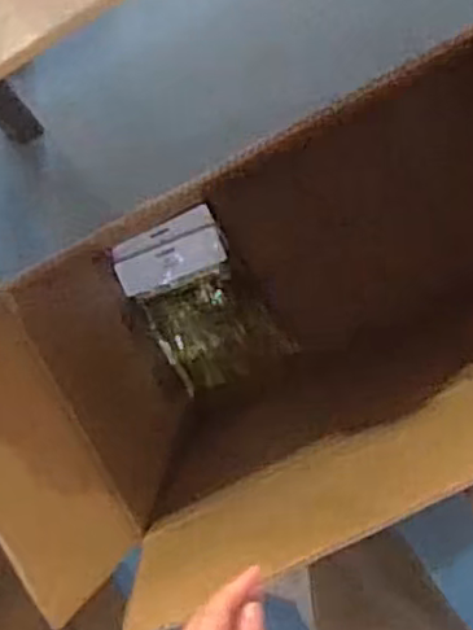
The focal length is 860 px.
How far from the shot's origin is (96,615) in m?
1.266

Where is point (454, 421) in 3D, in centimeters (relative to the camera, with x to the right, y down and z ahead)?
(22.8, 11.1, 89.3)

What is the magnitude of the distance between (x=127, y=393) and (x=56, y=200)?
0.406 meters

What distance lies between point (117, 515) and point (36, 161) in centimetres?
67.4

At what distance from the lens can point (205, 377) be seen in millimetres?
1375

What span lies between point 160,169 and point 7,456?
666 millimetres

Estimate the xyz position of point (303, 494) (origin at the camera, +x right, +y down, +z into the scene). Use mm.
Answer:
(72, 188, 918)

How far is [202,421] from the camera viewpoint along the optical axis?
54.84 inches

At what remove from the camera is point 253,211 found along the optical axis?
1287mm

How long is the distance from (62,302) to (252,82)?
0.575 metres

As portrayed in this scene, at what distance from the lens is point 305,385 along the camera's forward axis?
1324mm

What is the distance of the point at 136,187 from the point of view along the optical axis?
1433 millimetres

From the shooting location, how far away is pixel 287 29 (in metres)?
1.346

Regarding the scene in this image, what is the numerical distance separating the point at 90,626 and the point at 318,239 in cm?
63.3

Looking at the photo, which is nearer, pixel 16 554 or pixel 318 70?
pixel 16 554

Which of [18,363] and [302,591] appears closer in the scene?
[18,363]

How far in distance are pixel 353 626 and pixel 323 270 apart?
0.489m

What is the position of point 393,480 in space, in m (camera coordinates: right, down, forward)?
(0.161, 0.168, 0.881)

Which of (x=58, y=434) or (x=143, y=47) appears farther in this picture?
(x=143, y=47)

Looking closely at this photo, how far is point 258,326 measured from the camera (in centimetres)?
133.2

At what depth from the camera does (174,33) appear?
4.435ft
